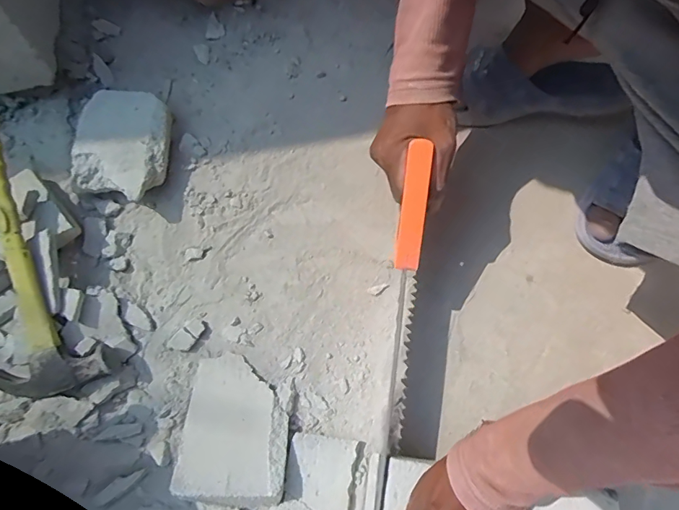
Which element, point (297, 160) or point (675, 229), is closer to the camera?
point (675, 229)

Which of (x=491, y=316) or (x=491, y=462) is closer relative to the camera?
(x=491, y=462)

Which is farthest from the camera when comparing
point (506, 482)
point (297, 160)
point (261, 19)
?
point (261, 19)

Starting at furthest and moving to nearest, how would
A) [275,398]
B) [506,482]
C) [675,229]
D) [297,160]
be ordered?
1. [297,160]
2. [275,398]
3. [675,229]
4. [506,482]

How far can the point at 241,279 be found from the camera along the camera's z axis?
51.0cm

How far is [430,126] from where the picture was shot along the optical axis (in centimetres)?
39.5

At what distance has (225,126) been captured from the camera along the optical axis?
0.58 metres

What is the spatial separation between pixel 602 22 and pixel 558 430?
1.077 ft

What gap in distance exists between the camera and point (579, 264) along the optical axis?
52.4cm

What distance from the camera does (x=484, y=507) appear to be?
0.990 ft

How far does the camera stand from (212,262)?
51.3cm

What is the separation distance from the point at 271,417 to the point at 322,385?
0.205 feet

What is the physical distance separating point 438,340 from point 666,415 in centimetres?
28.9

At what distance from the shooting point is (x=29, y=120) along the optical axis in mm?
555

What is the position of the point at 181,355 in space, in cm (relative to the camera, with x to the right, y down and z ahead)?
(-16.6, 10.5, 47.2)

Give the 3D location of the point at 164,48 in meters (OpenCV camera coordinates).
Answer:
(-0.238, -0.282, 0.613)

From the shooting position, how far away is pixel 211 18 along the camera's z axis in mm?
637

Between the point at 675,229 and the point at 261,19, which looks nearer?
the point at 675,229

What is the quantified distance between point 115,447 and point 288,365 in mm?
178

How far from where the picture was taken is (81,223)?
51.8cm

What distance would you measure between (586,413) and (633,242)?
0.18 metres

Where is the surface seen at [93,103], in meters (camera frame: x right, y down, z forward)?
(-0.292, -0.180, 0.537)
